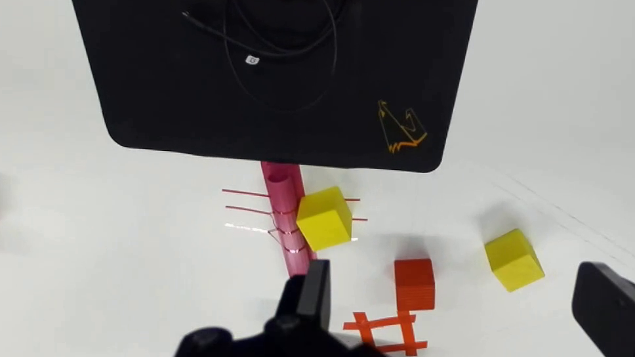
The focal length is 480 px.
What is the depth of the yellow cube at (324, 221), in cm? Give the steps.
Physical size: about 6.7 cm
Edges: (315, 192), (333, 246)
Apparent size = sqrt((333 - 315)^2 + (246 - 192)^2) = 57 px
Depth = focal length * physical size / apparent size = 480 * 6.7 / 57 = 56.4 cm
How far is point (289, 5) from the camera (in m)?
0.43
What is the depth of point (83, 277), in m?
0.67
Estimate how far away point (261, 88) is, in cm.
48.2
